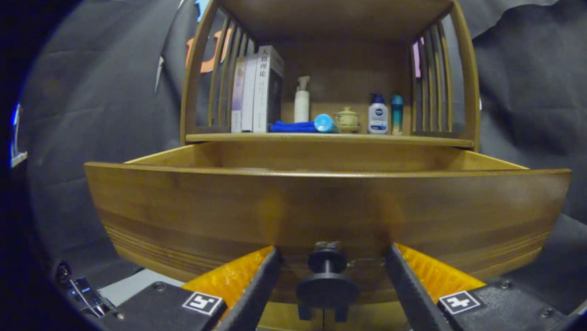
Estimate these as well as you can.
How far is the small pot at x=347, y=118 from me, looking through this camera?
56.9 cm.
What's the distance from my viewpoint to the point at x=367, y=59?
59.1 cm.
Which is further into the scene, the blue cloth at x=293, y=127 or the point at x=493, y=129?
The point at x=493, y=129.
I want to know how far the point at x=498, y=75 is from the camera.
53.9 cm.
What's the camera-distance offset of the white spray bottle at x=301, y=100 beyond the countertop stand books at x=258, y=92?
9.6 cm.
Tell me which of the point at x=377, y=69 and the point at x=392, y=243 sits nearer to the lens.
The point at x=392, y=243.
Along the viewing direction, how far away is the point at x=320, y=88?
63.8 cm.
